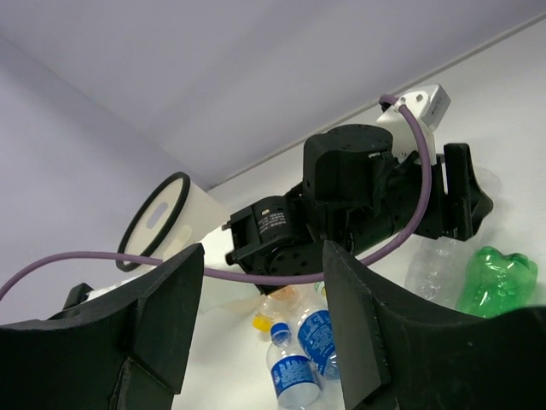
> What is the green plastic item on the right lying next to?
A clear plastic bottle
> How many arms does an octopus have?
An octopus has eight arms.
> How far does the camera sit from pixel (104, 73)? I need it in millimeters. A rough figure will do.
896
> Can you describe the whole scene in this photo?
A black and white robot arm with a purple cable reaches over a pale surface, seen from between two dark gripper fingers. Several plastic bottles lie on the surface, and a white cylindrical container with a black rim stands behind the arm. The background is a plain, pale grey.
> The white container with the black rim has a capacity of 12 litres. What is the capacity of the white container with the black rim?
The white container with the black rim has a capacity of 12 litres.
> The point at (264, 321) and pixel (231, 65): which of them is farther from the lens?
pixel (231, 65)
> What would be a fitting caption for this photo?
A robot arm works above a scattering of plastic bottles.
